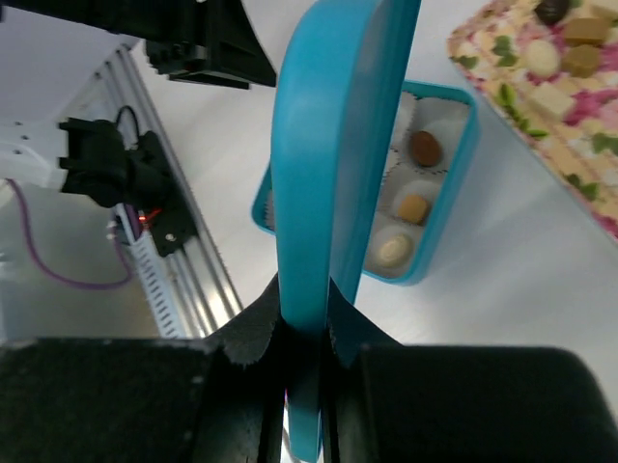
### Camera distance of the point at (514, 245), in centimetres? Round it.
34 cm or so.

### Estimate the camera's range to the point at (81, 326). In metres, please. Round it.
Roughly 0.58 m.

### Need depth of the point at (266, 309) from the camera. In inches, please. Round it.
I'd estimate 4 in.

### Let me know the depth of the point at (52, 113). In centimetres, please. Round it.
I'd estimate 71 cm.

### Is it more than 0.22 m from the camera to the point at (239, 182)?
Yep

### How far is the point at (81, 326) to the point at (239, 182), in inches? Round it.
I'd say 14 in.

